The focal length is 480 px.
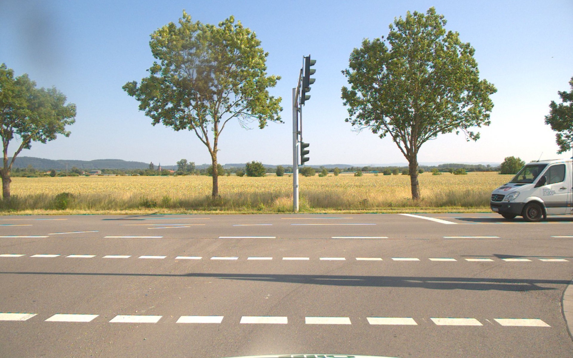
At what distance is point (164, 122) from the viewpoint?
115 feet

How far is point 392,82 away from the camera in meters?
35.1

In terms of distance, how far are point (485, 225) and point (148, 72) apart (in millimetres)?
22579

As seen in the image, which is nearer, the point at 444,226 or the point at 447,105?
the point at 444,226

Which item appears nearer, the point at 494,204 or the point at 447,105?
the point at 494,204

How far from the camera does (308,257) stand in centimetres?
935

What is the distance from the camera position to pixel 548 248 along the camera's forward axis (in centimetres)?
1060

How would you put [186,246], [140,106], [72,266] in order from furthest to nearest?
[140,106] > [186,246] > [72,266]

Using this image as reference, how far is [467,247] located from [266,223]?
26.6 ft

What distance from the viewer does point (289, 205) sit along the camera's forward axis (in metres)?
26.0

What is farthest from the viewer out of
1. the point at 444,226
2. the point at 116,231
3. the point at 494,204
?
the point at 494,204

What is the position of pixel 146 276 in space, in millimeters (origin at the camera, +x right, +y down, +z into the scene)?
(-2234, 1483, 7466)

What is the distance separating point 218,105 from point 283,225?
61.0ft

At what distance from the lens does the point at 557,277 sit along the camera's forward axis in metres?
7.46

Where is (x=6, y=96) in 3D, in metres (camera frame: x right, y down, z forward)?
(-18.15, -4.83, 30.70)

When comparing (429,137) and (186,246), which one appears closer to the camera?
(186,246)

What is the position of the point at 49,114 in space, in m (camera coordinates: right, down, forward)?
(-16.56, -4.03, 33.03)

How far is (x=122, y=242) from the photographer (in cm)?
1137

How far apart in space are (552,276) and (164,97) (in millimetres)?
30867

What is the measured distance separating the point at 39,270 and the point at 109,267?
1090 mm

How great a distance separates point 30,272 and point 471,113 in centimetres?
2765

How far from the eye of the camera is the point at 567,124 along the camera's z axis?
3536 centimetres

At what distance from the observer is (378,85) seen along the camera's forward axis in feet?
109
